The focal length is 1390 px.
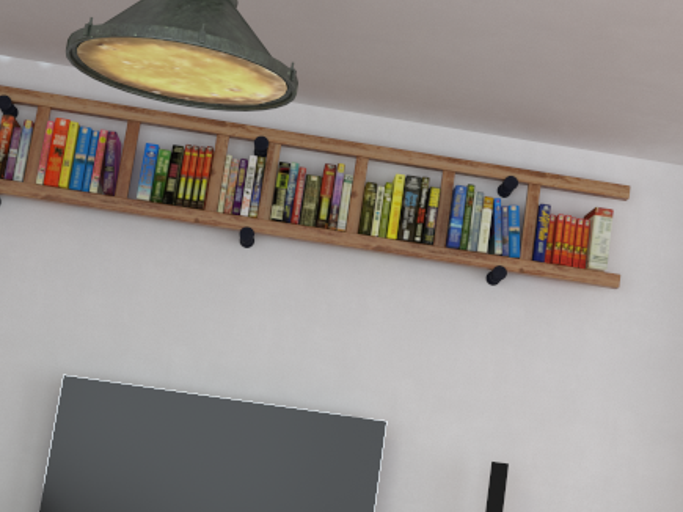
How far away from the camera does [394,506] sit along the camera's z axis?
5467 mm

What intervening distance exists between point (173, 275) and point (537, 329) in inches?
58.1

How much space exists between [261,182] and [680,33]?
1.87 meters

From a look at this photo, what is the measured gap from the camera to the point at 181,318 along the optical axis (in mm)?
5529

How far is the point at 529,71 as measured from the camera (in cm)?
484

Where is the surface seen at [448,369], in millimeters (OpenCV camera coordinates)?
(429, 456, 5563)

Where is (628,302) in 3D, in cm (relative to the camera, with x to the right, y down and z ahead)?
(118, 19, 565)

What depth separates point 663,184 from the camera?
5.74 m

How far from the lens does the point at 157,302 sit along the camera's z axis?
5.54 m

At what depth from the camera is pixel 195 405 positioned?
5.29m

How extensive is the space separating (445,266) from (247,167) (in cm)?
89

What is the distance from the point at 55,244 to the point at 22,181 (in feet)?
0.94

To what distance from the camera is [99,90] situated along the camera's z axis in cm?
566

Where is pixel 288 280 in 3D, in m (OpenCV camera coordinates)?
(-0.21, 0.10, 5.58)

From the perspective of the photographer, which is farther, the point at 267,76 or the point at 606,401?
the point at 606,401

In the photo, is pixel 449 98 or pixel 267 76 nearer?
pixel 267 76

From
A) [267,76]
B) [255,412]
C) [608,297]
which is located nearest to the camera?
[267,76]

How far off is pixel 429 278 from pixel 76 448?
153 centimetres

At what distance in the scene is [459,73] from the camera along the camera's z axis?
4978 mm

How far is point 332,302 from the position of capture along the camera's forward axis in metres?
5.58

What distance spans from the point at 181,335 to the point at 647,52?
85.2 inches

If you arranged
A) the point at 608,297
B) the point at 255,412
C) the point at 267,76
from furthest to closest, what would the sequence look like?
1. the point at 608,297
2. the point at 255,412
3. the point at 267,76

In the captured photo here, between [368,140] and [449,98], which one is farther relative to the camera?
[368,140]
